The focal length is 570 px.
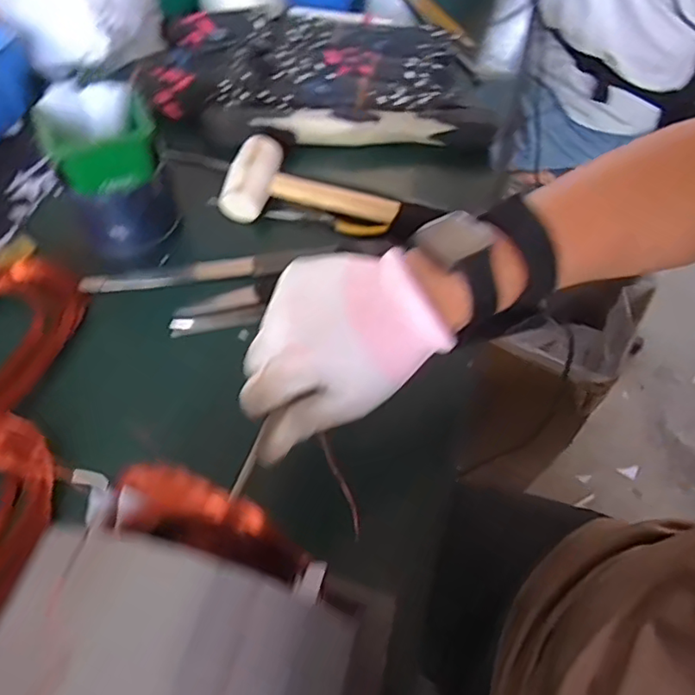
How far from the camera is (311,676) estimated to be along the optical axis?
0.221 meters

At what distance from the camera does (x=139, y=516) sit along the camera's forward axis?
23.9cm

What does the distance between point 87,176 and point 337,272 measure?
0.916ft

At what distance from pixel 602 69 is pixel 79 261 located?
0.897 metres

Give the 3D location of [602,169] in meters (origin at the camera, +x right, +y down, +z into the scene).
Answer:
(0.158, -0.111, 0.357)

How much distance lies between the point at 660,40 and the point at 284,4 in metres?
0.606

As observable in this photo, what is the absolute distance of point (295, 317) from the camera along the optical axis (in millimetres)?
318

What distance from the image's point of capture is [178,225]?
589mm

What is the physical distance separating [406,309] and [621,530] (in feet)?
1.166

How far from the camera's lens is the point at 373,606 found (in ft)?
1.194

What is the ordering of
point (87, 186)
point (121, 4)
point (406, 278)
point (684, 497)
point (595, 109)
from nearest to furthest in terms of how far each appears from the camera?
1. point (406, 278)
2. point (87, 186)
3. point (121, 4)
4. point (595, 109)
5. point (684, 497)

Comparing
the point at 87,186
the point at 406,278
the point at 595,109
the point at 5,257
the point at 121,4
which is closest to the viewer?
the point at 406,278

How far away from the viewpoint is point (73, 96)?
0.493 meters

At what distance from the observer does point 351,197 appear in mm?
583

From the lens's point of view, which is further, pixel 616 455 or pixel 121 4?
pixel 616 455

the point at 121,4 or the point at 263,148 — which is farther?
the point at 121,4

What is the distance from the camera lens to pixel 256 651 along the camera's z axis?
8.48 inches

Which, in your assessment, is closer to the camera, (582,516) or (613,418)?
(582,516)

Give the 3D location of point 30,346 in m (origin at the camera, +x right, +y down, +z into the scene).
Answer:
(-0.274, -0.001, 0.496)

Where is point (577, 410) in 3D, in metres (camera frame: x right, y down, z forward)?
(0.359, 0.099, 0.896)

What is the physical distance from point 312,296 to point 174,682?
0.645 feet

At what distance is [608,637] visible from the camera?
1.161 feet

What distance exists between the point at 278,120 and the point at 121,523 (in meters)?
0.503
